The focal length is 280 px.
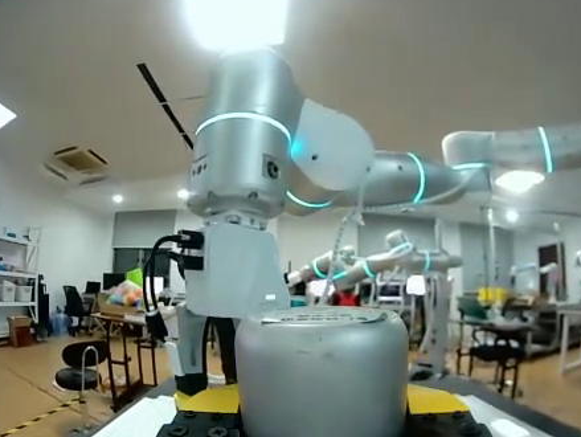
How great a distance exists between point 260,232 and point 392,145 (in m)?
3.195

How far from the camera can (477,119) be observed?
2.273 meters

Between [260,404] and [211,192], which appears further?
[211,192]

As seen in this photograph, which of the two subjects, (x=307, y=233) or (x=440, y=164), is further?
(x=307, y=233)

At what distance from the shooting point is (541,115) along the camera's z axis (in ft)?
5.971

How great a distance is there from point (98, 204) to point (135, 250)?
4.056 ft

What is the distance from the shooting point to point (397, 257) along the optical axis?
1.299 metres

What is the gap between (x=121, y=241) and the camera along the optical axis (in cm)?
478.4

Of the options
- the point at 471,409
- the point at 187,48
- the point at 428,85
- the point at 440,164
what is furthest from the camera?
the point at 428,85

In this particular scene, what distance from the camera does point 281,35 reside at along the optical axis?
64.16 inches

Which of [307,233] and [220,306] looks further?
[307,233]

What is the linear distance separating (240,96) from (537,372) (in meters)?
3.629

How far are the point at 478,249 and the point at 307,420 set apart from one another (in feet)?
19.263

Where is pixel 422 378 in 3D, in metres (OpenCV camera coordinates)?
(0.992, 1.196, 1.702)

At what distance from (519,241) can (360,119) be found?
3.951 m

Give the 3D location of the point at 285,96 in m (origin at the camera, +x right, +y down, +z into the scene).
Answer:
(-0.008, -0.121, 0.258)

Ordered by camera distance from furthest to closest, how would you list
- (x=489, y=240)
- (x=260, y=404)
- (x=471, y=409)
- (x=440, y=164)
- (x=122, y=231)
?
(x=122, y=231) > (x=489, y=240) > (x=440, y=164) > (x=471, y=409) > (x=260, y=404)

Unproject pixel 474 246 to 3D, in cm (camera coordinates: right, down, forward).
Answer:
(360.6, 44.5, 466.5)

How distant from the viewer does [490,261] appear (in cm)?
378.7

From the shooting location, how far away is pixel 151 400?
1.187 feet

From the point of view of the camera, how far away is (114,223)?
492.8cm

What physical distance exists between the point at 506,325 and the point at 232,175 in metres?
2.053

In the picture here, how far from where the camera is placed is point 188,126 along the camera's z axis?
9.270ft
